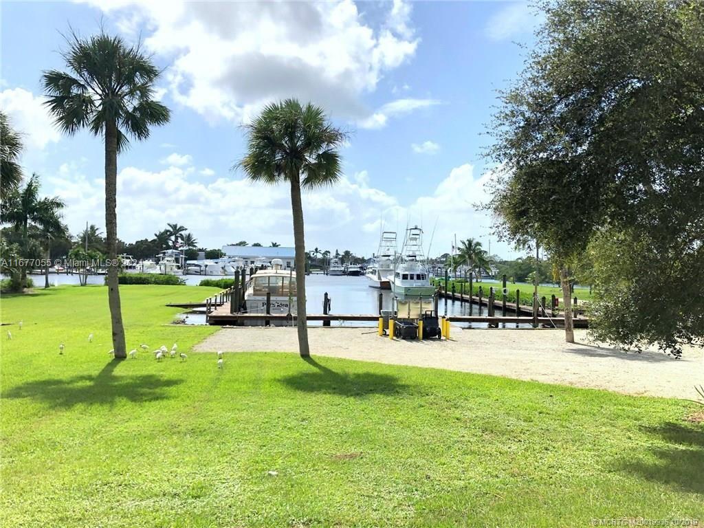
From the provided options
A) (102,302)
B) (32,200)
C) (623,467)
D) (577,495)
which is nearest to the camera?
(577,495)

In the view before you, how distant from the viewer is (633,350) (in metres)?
16.2

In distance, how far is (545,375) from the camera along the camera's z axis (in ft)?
38.5

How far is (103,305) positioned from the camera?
2878cm

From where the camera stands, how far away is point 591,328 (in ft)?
24.6

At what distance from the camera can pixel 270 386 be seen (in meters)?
9.46

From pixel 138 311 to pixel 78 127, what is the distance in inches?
645

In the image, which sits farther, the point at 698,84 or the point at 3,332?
the point at 3,332

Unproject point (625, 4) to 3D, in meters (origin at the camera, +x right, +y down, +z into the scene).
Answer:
(3.16, -2.99, 5.88)

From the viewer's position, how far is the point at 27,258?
136ft

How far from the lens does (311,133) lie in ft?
41.4

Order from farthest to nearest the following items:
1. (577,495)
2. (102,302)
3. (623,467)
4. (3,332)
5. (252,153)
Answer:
(102,302)
(3,332)
(252,153)
(623,467)
(577,495)

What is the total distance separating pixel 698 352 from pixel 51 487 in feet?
59.0

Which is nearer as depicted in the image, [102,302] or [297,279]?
[297,279]

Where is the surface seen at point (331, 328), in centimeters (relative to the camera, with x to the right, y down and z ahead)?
(-92, 292, 2316)

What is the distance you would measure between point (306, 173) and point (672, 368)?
34.9 ft

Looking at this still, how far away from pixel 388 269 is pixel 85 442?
242 ft

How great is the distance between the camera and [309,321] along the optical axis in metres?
29.3

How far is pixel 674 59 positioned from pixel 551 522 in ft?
16.5

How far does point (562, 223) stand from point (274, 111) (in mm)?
8316

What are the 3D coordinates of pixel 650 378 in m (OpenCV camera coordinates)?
(6.79, 2.60, 11.59)

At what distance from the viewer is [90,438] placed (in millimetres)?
5973

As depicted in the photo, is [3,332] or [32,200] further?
[32,200]
